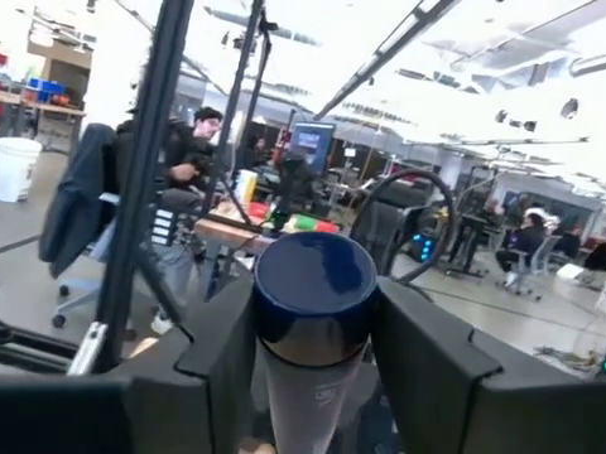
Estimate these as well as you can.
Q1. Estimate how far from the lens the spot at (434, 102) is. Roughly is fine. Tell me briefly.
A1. The depth is 17 ft.

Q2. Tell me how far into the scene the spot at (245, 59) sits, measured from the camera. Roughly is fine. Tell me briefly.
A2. Around 6 ft.

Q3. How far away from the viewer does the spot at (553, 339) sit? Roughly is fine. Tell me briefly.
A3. About 14 ft.

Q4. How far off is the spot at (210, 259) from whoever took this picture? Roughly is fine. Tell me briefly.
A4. It's about 6 ft away.

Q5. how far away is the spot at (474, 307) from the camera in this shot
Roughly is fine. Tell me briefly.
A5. 16 ft from the camera.

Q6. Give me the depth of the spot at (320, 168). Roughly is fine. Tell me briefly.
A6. The camera is 10 ft from the spot at (320, 168).

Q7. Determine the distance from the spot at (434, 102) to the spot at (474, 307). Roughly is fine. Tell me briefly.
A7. My estimate is 8 ft.

